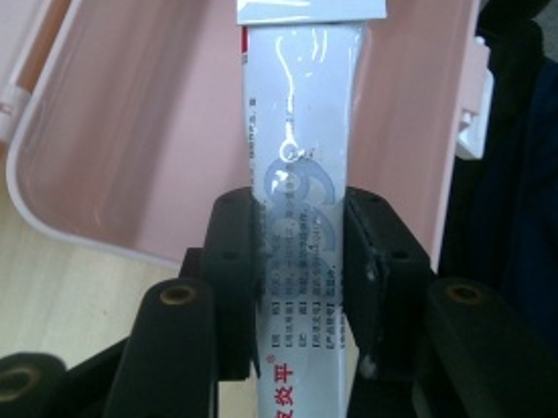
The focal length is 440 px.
Estimate the real-world distance between the point at (410, 285) and the pink box at (161, 106). A rough figure will do.
Answer: Around 240 millimeters.
How long would a straight line from the point at (96, 19) to the tube at (299, 167) be? A rough figure will do.
Answer: Around 138 millimeters.
Depth estimate for the pink box at (161, 106), please. A rough figure will do.
Answer: Around 281 millimeters.
Okay, the point at (179, 287) versus the tube at (299, 167): which one's closer to the camera?
Answer: The point at (179, 287).
Determine the additional camera distance of the point at (498, 266) over the point at (96, 19). A rough figure will do.
Answer: Around 188 millimeters.
I'm wondering how far the point at (498, 266) is from the point at (179, 287). A rough figure will do.
Answer: Around 357 millimeters.
